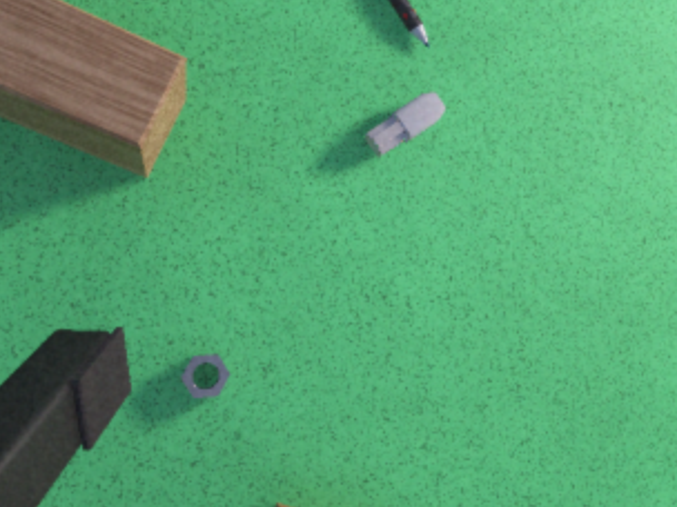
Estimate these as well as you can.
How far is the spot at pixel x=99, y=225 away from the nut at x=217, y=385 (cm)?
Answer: About 7.9 centimetres.
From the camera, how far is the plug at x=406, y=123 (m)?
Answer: The camera is 0.319 metres from the plug at x=406, y=123.
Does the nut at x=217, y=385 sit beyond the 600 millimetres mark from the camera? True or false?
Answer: False.
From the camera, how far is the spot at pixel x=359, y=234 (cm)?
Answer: It's 32.3 centimetres away.
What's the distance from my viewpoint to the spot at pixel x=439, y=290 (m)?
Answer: The spot at pixel x=439, y=290 sits about 0.327 metres away.
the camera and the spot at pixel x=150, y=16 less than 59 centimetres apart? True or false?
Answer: True.
